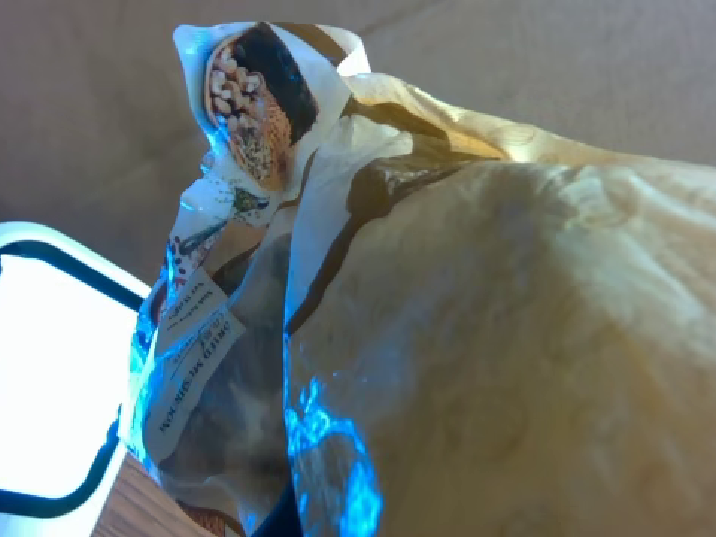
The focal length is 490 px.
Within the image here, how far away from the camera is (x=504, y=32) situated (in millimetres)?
193

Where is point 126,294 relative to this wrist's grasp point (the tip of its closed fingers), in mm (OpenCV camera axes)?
(-99, -24, 106)

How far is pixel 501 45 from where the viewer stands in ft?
0.64

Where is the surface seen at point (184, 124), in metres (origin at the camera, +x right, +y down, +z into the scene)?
(-0.082, -0.068, 0.232)

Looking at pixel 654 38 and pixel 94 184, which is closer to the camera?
pixel 654 38

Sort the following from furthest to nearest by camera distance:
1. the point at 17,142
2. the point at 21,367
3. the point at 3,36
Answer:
the point at 17,142, the point at 3,36, the point at 21,367

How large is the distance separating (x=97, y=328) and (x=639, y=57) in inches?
9.46

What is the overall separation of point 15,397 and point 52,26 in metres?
0.16

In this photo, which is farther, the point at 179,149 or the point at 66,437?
the point at 179,149

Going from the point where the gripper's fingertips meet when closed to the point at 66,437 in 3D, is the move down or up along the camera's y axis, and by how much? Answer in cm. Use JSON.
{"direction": "down", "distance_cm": 2.6}

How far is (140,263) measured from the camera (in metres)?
0.27

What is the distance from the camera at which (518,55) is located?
7.72 inches

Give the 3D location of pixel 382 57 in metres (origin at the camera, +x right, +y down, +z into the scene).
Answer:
(0.011, -0.090, 0.204)

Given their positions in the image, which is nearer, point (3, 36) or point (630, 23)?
point (630, 23)

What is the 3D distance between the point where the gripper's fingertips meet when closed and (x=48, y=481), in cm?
14.1

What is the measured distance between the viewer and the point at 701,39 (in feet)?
0.60

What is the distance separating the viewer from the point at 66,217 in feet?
0.87

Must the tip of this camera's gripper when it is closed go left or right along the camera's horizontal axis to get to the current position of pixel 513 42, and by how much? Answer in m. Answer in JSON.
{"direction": "right", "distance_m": 0.059}

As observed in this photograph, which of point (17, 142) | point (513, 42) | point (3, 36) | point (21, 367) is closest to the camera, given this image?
point (21, 367)

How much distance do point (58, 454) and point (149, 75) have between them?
161mm

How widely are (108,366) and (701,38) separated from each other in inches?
10.49

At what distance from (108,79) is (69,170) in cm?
5.5

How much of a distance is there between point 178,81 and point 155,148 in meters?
0.04

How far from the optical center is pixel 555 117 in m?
0.21

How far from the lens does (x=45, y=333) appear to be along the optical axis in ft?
0.58

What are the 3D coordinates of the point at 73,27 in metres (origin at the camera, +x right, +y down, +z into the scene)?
(-0.125, -0.106, 0.218)

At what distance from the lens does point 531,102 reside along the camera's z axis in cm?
20.4
